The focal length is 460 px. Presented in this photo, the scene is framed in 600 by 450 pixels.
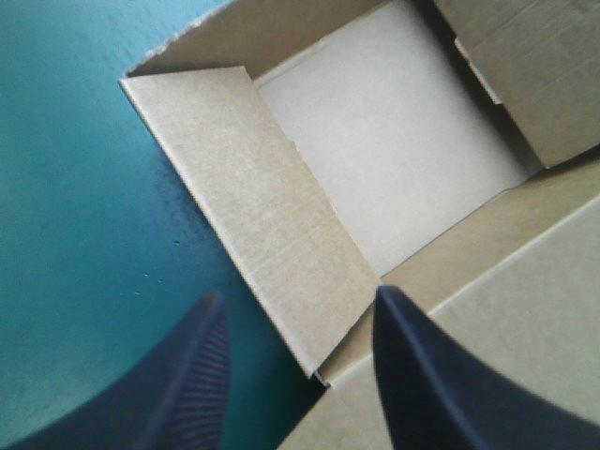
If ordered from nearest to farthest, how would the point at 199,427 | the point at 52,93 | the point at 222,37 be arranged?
the point at 199,427, the point at 222,37, the point at 52,93

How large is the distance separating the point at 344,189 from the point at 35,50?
0.25m

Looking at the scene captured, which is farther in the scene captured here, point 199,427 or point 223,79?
point 223,79

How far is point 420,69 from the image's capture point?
0.37 meters

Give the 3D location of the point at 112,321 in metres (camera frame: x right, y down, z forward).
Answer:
(-0.128, 0.083, 0.325)

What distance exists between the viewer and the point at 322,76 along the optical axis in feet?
1.18

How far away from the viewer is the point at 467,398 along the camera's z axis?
0.228 ft

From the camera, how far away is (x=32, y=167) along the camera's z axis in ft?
1.10

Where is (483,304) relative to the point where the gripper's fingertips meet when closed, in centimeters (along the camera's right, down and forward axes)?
(8.0, 1.3, 8.4)

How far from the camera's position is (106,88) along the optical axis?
0.35 meters

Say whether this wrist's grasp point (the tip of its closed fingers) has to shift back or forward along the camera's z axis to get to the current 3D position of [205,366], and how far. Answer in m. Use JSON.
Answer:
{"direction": "back", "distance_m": 0.028}

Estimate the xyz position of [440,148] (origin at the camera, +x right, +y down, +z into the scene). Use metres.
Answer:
(0.112, -0.042, 0.361)

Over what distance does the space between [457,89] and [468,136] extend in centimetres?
3.9

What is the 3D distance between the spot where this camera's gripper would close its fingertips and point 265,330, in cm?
22.4

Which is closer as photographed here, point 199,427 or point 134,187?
point 199,427

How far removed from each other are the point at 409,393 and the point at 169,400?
0.04 metres

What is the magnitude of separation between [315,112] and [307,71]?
0.03 meters

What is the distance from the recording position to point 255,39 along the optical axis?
11.14 inches

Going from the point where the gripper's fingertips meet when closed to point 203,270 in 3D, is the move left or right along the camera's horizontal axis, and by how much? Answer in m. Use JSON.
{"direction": "left", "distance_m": 0.068}

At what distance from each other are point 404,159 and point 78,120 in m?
0.24

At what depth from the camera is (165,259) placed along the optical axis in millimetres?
335

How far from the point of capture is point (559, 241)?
21.1 centimetres

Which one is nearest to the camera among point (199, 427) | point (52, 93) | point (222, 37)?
point (199, 427)

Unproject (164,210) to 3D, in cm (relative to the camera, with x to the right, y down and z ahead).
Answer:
(-9.6, 0.6, 34.0)

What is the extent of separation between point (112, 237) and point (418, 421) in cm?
29.4

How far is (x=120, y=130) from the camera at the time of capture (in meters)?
0.35
